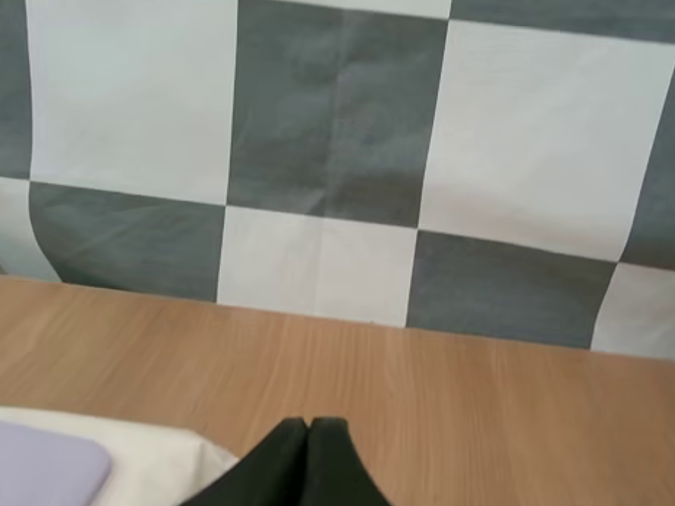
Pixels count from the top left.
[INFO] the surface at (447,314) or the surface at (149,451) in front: surface at (149,451)
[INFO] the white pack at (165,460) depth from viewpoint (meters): 0.231
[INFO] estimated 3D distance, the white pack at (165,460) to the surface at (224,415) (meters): 0.119
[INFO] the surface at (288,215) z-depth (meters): 0.458
